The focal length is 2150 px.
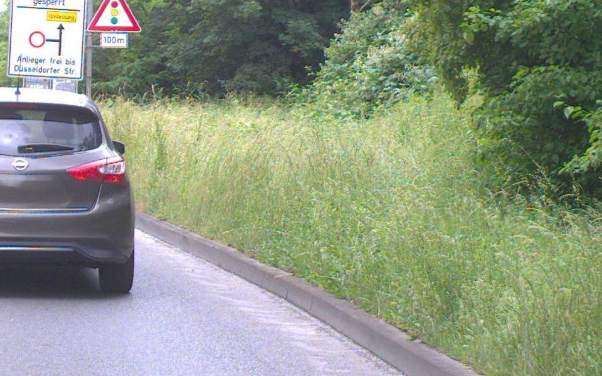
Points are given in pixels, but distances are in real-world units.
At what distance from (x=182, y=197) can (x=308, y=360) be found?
1094 centimetres

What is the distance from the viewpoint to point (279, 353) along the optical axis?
42.4 ft

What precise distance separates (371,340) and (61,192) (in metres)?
3.05

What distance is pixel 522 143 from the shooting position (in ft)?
61.4

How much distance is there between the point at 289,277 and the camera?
16642 millimetres

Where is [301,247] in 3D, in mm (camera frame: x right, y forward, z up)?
(4, 17161, -467)

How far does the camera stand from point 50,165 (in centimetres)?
1518

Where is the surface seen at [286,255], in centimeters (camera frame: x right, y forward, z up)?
(-12, 1754, -55)

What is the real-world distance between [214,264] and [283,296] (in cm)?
267

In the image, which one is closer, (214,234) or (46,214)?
(46,214)

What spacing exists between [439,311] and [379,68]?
27734 millimetres

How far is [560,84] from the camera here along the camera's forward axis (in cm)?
1697

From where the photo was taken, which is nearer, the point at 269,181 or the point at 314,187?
the point at 314,187

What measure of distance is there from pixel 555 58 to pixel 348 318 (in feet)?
14.7

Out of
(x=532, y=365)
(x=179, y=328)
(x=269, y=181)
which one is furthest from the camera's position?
(x=269, y=181)

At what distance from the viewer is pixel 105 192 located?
1530 cm

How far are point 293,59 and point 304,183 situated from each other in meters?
35.5

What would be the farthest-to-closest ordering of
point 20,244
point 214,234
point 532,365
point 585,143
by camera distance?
point 214,234 > point 585,143 > point 20,244 > point 532,365

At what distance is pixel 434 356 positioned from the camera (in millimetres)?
11757

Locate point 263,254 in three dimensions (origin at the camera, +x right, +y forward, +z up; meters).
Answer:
(-0.32, 18.39, -0.57)

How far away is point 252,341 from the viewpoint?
1341cm

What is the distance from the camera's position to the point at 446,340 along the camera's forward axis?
39.6 ft

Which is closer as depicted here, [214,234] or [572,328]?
[572,328]
